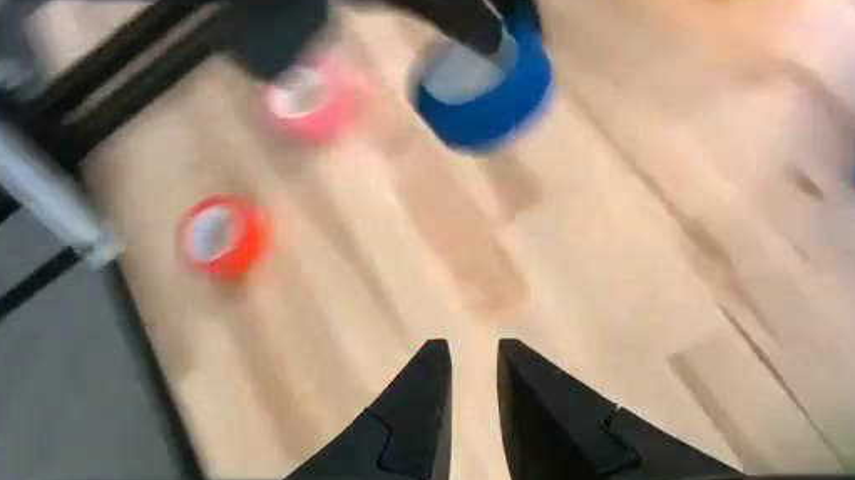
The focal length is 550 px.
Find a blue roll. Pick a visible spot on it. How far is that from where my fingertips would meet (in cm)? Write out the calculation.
Where the fingertips would meet: at (485, 370), depth ≈ 10.9 cm
Blue roll: at (474, 122), depth ≈ 20.7 cm
Ahead = object depth - fingertip depth = 20.7 - 10.9 = 9.8 cm
Right of the fingertips ≈ 0.5 cm
Down from the fingertips ≈ -7.7 cm
Distance = √(ahead² + right² + down²) = √(9.8² + 0.5² + (-7.7)²) = 12.5 cm
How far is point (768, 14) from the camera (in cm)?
34.7
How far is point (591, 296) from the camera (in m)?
0.35
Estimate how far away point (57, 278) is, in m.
0.47
